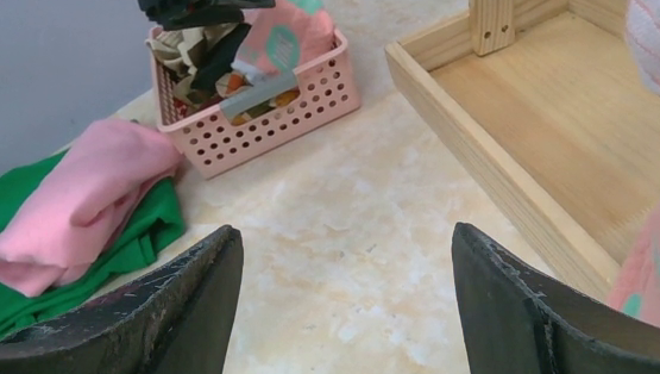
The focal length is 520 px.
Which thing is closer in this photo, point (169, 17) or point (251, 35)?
point (169, 17)

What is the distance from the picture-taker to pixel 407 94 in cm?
55.2

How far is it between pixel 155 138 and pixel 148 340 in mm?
513

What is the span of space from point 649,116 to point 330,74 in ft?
0.99

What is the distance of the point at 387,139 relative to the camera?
52.5cm

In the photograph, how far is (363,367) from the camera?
36.3cm

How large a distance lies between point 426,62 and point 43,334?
20.94 inches

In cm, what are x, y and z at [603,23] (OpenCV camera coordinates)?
(29.3, -17.5, 52.3)

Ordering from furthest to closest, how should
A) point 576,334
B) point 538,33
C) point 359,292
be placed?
point 538,33 > point 359,292 > point 576,334

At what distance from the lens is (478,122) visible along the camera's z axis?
492mm

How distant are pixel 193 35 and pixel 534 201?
0.40 meters

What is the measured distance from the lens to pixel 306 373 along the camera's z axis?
374 mm

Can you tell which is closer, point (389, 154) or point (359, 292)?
point (359, 292)

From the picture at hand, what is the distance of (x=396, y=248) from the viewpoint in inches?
16.67

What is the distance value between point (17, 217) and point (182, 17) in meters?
0.23

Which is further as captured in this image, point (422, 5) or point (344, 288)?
point (422, 5)

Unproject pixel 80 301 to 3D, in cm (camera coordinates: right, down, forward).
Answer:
(-23.1, 10.6, 49.5)

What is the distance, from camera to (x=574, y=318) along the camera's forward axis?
79 millimetres

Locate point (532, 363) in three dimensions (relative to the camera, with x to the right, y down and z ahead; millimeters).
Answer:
(34, 29, 85)

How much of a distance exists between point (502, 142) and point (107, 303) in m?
0.42

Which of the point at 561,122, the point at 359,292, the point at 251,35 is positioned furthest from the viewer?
the point at 251,35

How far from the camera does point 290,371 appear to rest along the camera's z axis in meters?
0.38

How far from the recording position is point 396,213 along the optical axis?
0.45 m
